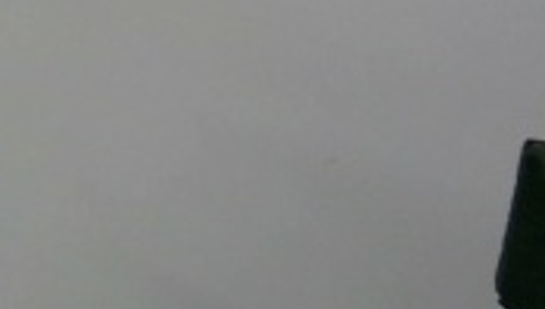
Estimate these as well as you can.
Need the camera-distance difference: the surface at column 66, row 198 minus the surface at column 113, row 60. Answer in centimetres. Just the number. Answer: -5.2
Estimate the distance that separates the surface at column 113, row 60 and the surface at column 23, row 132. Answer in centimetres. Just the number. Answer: 5.4
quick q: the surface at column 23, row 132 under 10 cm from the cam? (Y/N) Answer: N.
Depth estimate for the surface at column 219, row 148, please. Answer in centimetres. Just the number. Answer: 25.6
